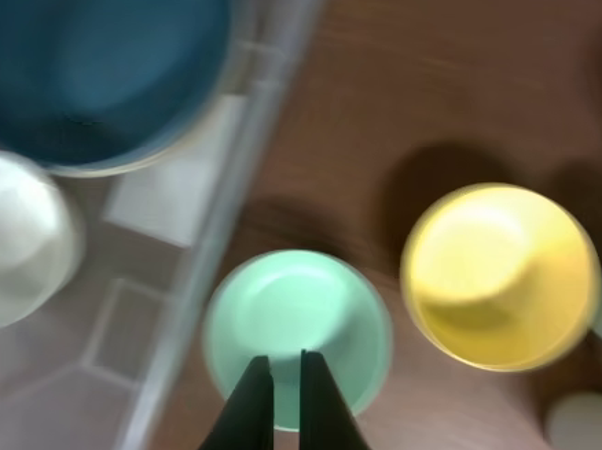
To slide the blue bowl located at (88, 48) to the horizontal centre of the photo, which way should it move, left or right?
Right.
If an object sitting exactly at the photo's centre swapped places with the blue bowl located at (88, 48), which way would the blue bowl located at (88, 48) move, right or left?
Right.
